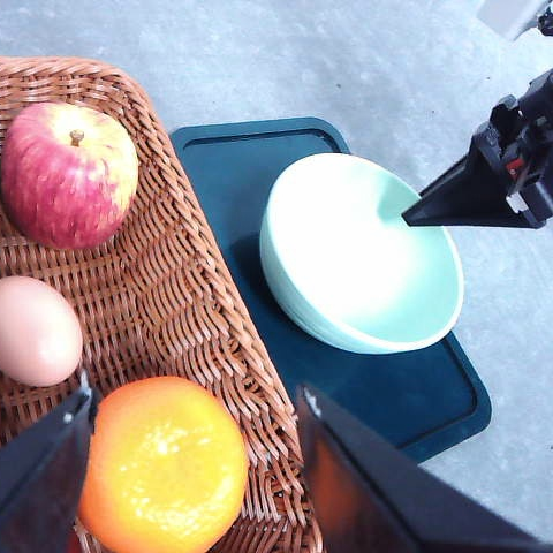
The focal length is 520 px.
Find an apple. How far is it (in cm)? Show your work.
Position in the image: (68, 156)
Edge pixels: (69, 104), (69, 248)
Span in pixels = 248 - 104 = 144 px
Actual span ≈ 7.6 cm
Distance = focal length · actual span / span in pixels = 520 · 7.6 / 144 = 27.4 cm
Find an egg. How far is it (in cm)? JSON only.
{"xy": [28, 327], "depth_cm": 24.1}
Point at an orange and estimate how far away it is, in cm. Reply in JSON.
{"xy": [166, 478], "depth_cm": 21.2}
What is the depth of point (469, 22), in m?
0.654
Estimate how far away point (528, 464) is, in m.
0.366
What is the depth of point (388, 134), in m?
0.489
